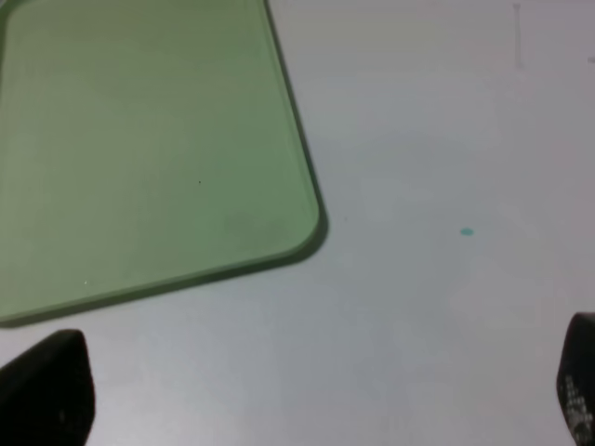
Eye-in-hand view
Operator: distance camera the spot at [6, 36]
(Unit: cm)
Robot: 56 cm
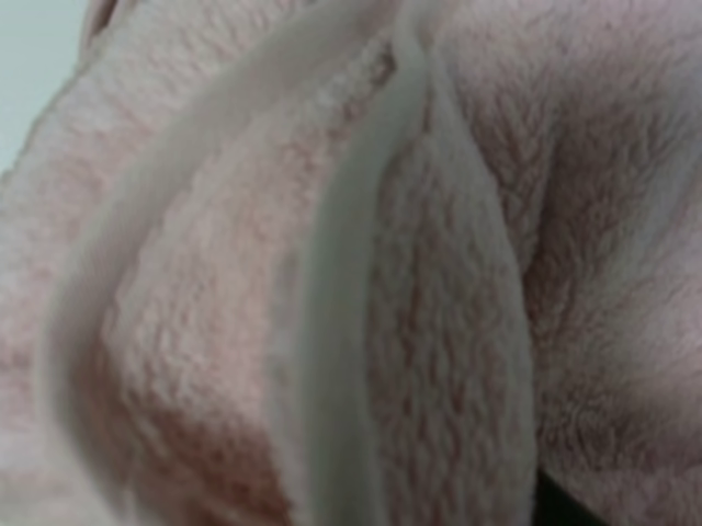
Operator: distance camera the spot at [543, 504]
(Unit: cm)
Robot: 8 cm
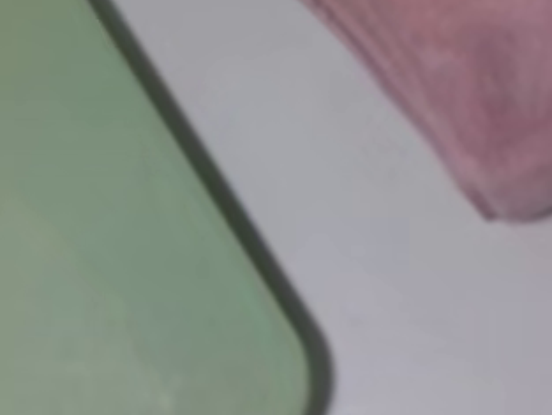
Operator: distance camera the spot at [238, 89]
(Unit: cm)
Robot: 44 cm
